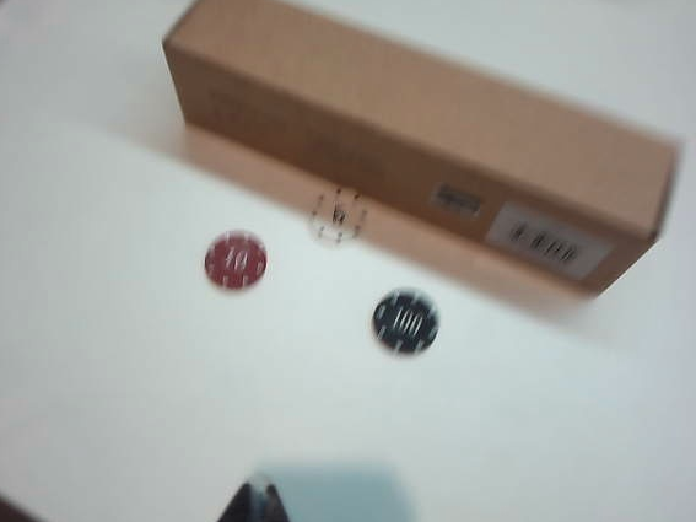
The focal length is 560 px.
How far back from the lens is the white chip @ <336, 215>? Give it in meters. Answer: Its depth is about 0.358 meters.
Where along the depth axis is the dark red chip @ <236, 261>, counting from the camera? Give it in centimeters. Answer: 34.6 centimeters from the camera.
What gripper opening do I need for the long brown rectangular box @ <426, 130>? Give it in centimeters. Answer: 8.9 centimeters or so.
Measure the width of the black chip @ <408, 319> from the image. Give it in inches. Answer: My estimate is 1.5 inches.
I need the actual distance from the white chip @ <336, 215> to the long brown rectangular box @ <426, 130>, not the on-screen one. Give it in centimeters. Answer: I get 8.4 centimeters.
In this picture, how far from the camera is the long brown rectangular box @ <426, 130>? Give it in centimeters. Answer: About 30.0 centimeters from the camera.
